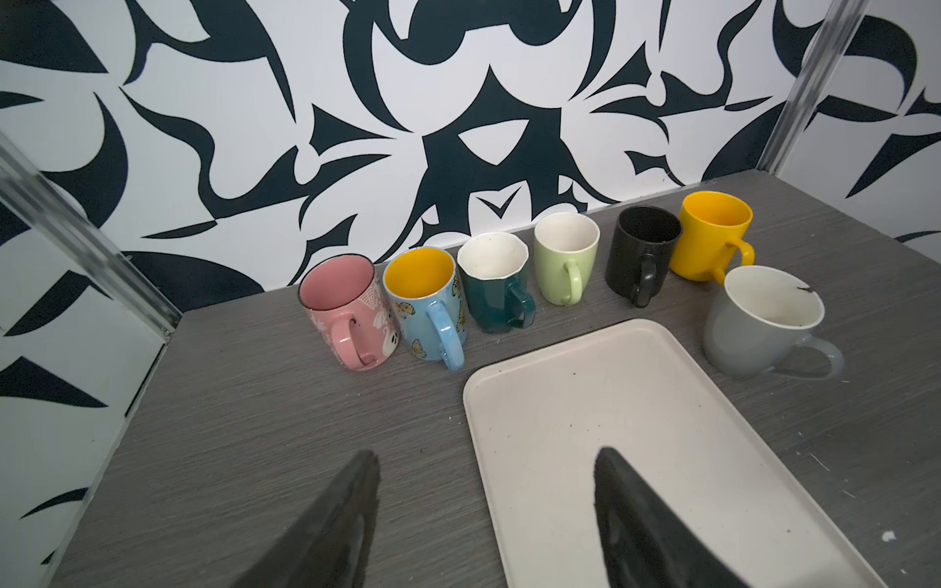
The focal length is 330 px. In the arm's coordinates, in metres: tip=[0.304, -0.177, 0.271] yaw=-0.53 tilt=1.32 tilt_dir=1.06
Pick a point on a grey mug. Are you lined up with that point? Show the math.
Grey mug: pixel (763, 322)
Going straight down, the gripper lands: below the image
Error right in the image ~ 0.257 m
Error up in the image ~ 0.171 m
Image right, in the arm's axes = (cos(yaw), sin(yaw)) = (cos(-0.53), sin(-0.53)) = (0.863, -0.506)
Image up, in the arm's axes = (-sin(yaw), cos(yaw)) = (0.506, 0.863)
Move = error right * image right + error up * image up = 0.257 * (0.863, -0.506) + 0.171 * (0.506, 0.863) = (0.308, 0.018) m
Target = tip + move = (0.304, -0.177) + (0.308, 0.018) = (0.612, -0.159) m
Distance to move = sqrt(0.308**2 + 0.018**2) = 0.309 m
Lined up (within 0.02 m)? 0.309 >= 0.02, so no
